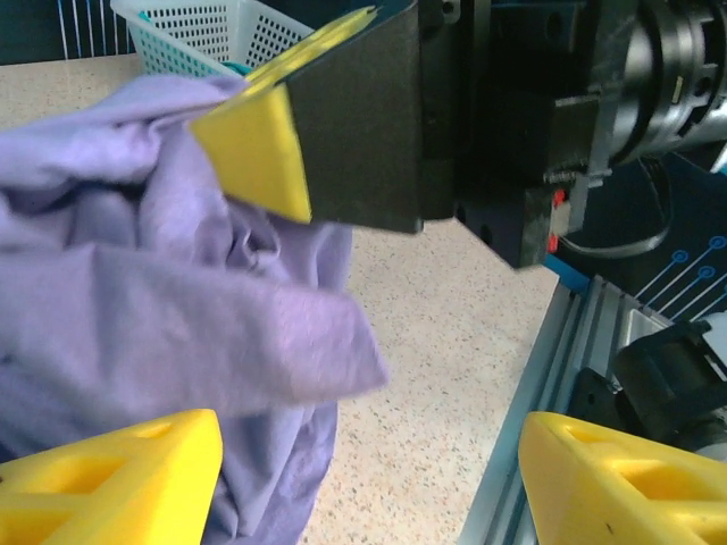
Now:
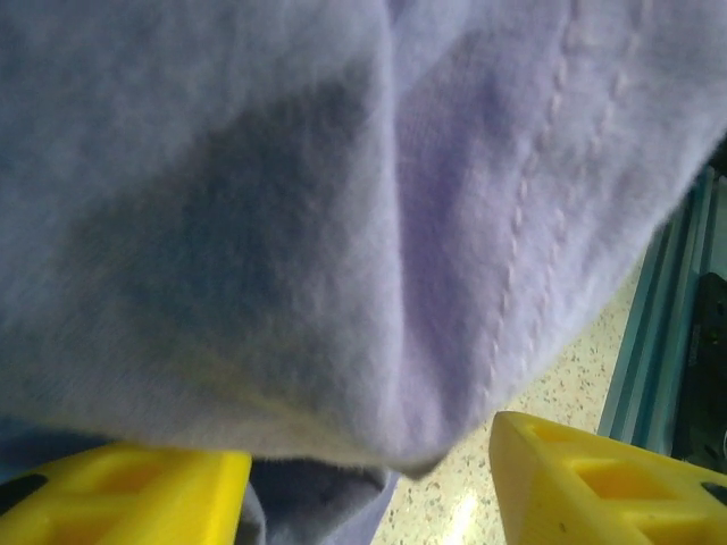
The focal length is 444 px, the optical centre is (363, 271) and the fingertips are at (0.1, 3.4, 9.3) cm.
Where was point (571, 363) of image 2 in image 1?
[452, 453]
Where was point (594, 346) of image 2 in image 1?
[473, 438]
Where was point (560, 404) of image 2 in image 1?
[438, 488]
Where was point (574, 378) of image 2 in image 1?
[452, 465]
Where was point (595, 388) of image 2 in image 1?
[471, 473]
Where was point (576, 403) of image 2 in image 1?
[452, 486]
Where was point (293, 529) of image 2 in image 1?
out of view
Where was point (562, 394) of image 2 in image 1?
[441, 479]
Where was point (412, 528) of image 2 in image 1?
out of view
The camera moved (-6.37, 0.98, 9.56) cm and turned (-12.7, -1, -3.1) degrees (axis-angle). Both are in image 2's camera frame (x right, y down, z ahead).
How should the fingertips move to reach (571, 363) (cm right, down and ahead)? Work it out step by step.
In image 1: (452, 453)
Lens distortion: small
Without the rotation = (452, 453) rotated by (12.7, 1, 3.1) degrees = (447, 351)
Disparity in x = 447 − 571 = -124 px
Pixels from centre = 447 − 363 = 84 px
Depth = (focal length × move right − pixels from centre × move ahead) / disparity = (444 × (-6.37) − 84 × 9.56) / (-124) = (-2828.28 − 803.04) / (-124) = -3631.32 / (-124) = 29.3 cm
Right of the camera ≈ 13.9 cm
Down from the camera ≈ 6.1 cm
Offset = (right, down, depth) − fingertips = (13.9, 6.1, 29.3) − (0.1, 3.4, 9.3) = (13.8, 2.7, 20.0) cm
Between the fingers? no
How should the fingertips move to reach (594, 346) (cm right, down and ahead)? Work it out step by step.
In image 1: (473, 438)
Lens distortion: small
Without the rotation = (473, 438) rotated by (12.7, 1, 3.1) degrees = (469, 339)
Disparity in x = 469 − 594 = -125 px
Pixels from centre = 469 − 363 = 106 px
Depth = (focal length × move right − pixels from centre × move ahead) / disparity = (444 × (-6.37) − 106 × 9.56) / (-125) = (-2828.28 − 1013.36) / (-125) = -3841.64 / (-125) = 30.7 cm
Right of the camera ≈ 16.2 cm
Down from the camera ≈ 5.2 cm
Offset = (right, down, depth) − fingertips = (16.2, 5.2, 30.7) − (0.1, 3.4, 9.3) = (16.1, 1.8, 21.4) cm
Between the fingers? no
